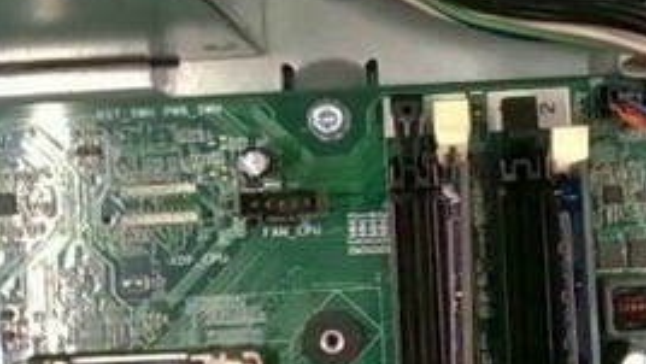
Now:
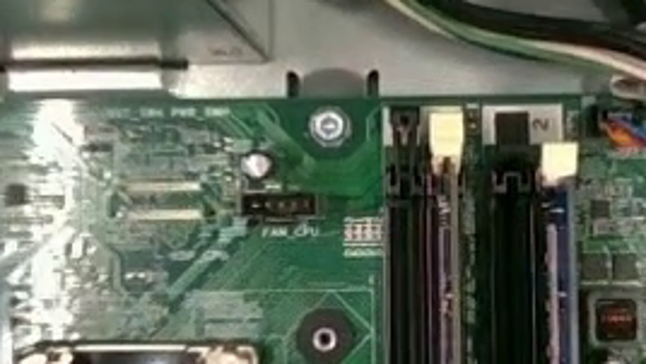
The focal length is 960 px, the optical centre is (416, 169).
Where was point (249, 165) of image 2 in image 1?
[246, 163]
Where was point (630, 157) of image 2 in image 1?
[642, 139]
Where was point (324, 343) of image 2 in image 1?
[331, 345]
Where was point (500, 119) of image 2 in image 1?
[506, 105]
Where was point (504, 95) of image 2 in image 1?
[510, 79]
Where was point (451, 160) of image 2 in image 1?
[457, 149]
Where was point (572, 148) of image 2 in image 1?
[582, 131]
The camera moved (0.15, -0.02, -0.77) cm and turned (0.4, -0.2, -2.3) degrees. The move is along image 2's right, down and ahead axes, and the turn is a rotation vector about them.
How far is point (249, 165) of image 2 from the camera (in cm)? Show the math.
Match in image 1: (246, 163)
Lens distortion: small
With the camera's turn undone = (246, 163) rotated by (-0.4, 0.2, 2.3) degrees = (250, 163)
Parallax in y = 163 - 165 = -2 px, too small to triangulate
Depth by eye ≈ 19.6 cm
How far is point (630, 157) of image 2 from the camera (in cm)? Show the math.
Match in image 1: (642, 139)
Lens distortion: small
With the camera's turn undone = (642, 139) rotated by (-0.4, 0.2, 2.3) degrees = (646, 155)
Parallax in x = 646 - 630 = 16 px
Pixels from centre = 646 - 416 = 230 px
Depth = (focal length · move right - pixels from centre · move ahead) / parallax = (960 · 0.15 - 230 · (-0.77)) / 16 = (144 - (-177.1)) / 16 = 321.1 / 16 = 20.1 cm
